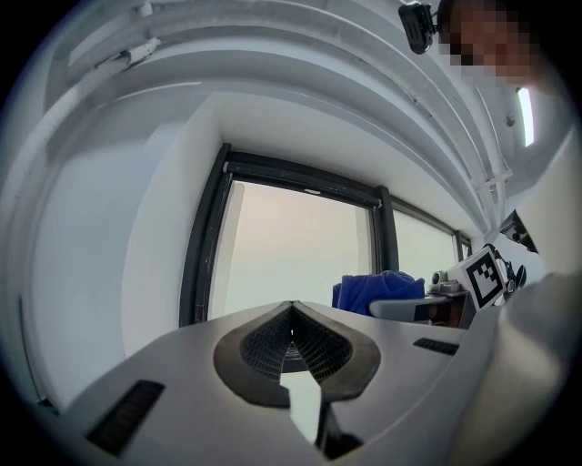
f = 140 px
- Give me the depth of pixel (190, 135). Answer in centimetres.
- Approx. 28.6 centimetres.
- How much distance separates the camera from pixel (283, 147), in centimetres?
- Approx. 57.1 centimetres.
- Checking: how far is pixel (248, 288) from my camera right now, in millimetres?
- Approx. 527 millimetres.
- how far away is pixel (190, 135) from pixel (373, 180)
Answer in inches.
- Approx. 34.8 inches.
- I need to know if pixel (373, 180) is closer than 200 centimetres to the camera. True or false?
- True.
